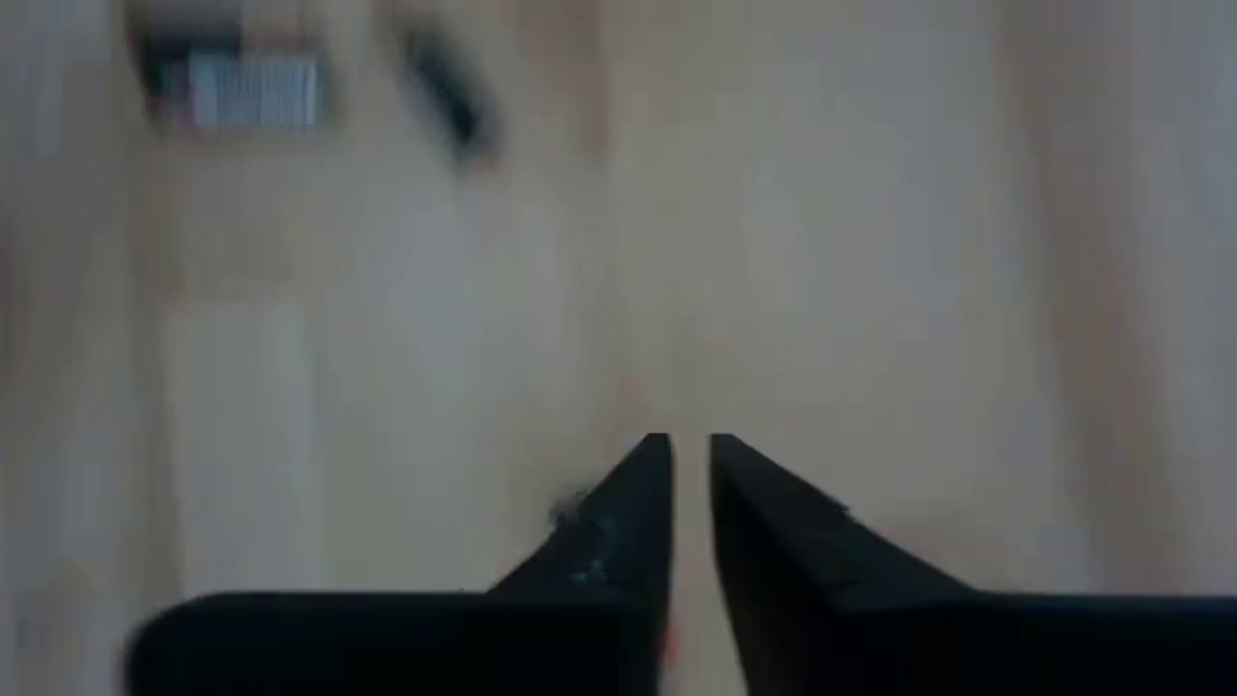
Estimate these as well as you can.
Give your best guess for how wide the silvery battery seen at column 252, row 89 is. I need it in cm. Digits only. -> 2
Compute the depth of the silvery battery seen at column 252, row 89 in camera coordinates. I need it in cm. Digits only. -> 17
